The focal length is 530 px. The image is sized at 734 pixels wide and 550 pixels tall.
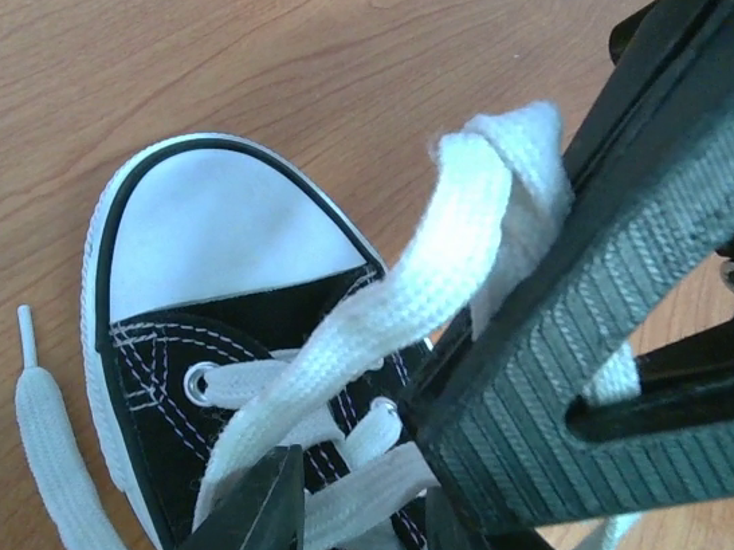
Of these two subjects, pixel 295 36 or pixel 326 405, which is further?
pixel 295 36

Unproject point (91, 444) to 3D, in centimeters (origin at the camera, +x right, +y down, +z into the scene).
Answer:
(-7.1, 4.4, 13.3)

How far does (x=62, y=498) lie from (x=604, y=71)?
0.329m

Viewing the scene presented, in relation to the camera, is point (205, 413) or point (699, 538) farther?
point (699, 538)

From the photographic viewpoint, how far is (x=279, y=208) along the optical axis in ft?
0.465

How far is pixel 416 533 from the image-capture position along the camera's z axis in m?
0.107

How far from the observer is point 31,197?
15.5cm

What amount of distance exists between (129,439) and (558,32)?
12.20 inches

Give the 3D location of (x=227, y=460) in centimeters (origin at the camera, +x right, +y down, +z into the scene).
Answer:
(-2.1, 2.7, 7.6)

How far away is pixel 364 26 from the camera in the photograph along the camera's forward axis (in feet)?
0.806

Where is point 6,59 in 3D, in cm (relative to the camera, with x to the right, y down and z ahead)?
(-11.9, -7.1, 17.2)

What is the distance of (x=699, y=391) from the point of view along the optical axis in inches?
2.41

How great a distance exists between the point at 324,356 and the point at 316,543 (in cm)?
4.4

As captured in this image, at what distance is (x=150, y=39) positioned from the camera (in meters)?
0.197

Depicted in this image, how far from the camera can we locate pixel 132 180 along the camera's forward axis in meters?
0.129

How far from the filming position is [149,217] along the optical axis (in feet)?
0.414

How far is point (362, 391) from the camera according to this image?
0.122 metres

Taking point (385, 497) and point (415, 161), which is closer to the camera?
point (385, 497)

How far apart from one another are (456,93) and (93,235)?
0.593 feet

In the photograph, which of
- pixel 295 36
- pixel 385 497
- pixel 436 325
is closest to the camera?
pixel 436 325

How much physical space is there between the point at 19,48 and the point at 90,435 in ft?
0.434

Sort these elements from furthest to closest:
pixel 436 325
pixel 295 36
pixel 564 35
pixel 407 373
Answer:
pixel 564 35
pixel 295 36
pixel 407 373
pixel 436 325

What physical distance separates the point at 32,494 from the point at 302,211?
97 millimetres
